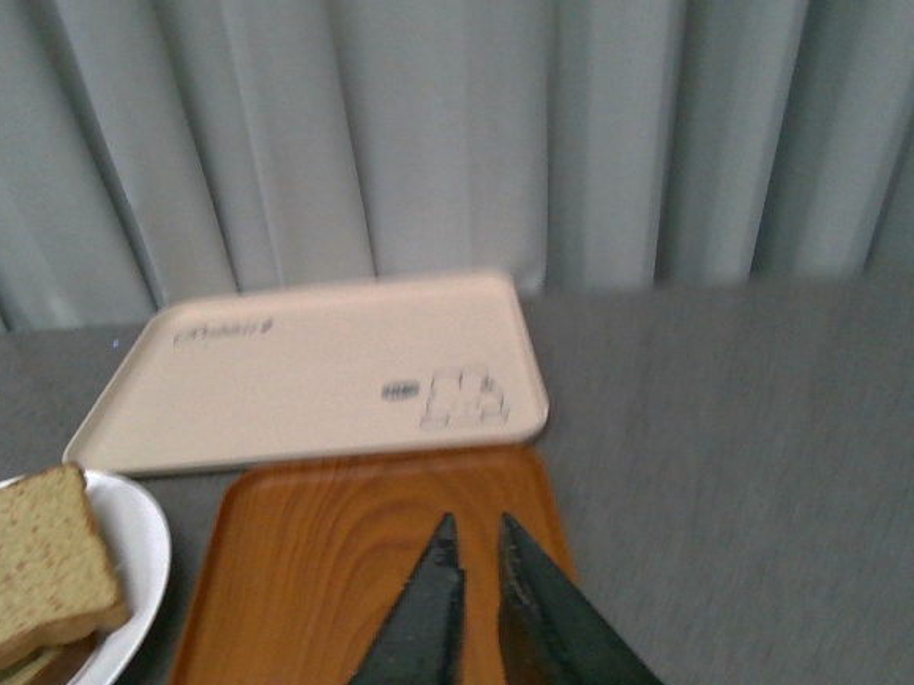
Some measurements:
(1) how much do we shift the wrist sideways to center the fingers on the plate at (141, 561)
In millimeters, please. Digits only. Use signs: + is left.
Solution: +167
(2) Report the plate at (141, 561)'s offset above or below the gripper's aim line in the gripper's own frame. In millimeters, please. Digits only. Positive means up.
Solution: -204
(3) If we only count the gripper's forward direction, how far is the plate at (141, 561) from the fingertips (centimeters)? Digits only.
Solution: 19.1
